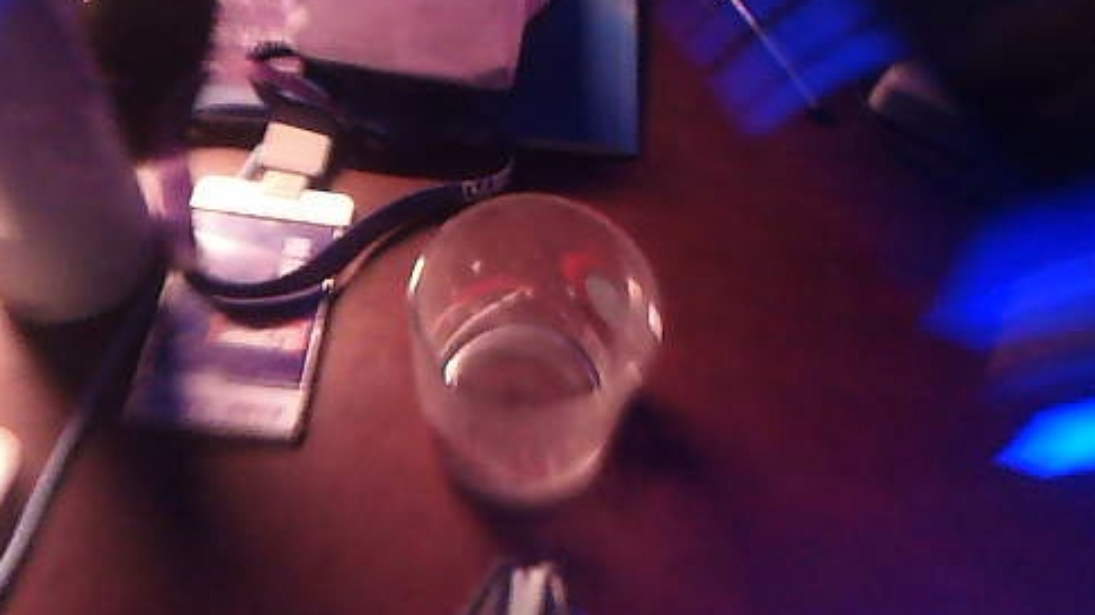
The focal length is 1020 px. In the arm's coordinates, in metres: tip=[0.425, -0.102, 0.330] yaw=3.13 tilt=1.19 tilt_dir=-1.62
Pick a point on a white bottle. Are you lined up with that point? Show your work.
White bottle: at (3, 136)
Spot straight below the gripper: below the picture
Offset right in the picture ≈ -0.157 m
Offset up in the picture ≈ 0.160 m
Picture right, in the arm's axes = (cos(yaw), sin(yaw)) = (cos(3.13), sin(3.13)) = (-1.000, 0.012)
Picture up, in the arm's axes = (-sin(yaw), cos(yaw)) = (-0.012, -1.000)
Move = offset right × picture right + offset up × picture up = -0.157 × (-1.000, 0.012) + 0.160 × (-0.012, -1.000) = (0.155, -0.162) m
Target = tip + move = (0.425, -0.102) + (0.155, -0.162) = (0.580, -0.264) m
Length of the move = √(0.155² + (-0.162)²) = 0.224 m
Lined up (within 0.02 m)? 0.224 ≥ 0.02, so no
